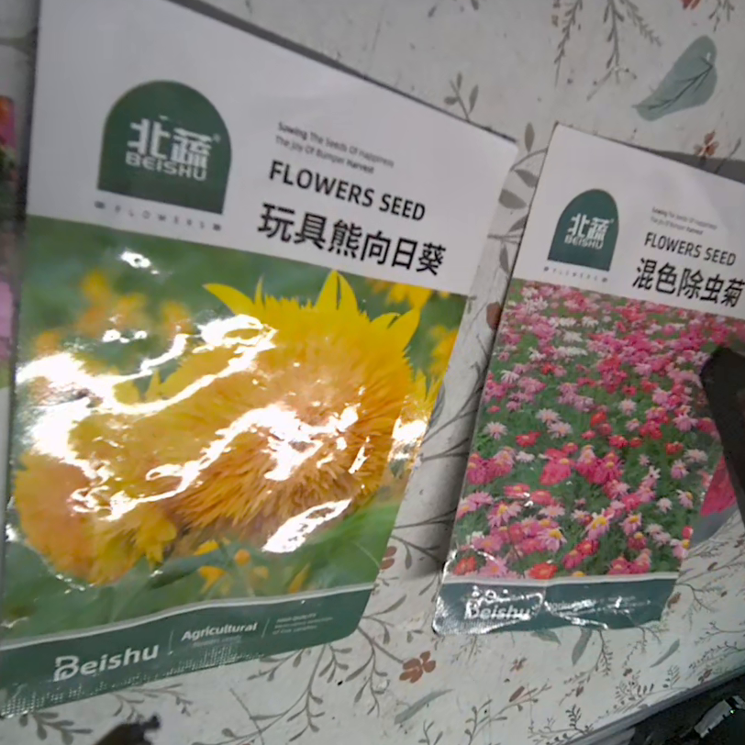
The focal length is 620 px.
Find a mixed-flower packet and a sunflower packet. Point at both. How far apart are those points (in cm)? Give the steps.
Mixed-flower packet: pixel (648, 257), depth ≈ 22.2 cm
Sunflower packet: pixel (262, 207), depth ≈ 14.6 cm
Difference in the image plane ≈ 11.6 cm
Depth difference = 22.2 - 14.6 = 7.6 cm
Total distance = √(difference in the image plane² + depth difference²) = √(11.6² + 7.6²) = 13.9 cm
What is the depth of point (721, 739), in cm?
49.4
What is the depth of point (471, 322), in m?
0.20
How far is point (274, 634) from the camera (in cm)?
21.6
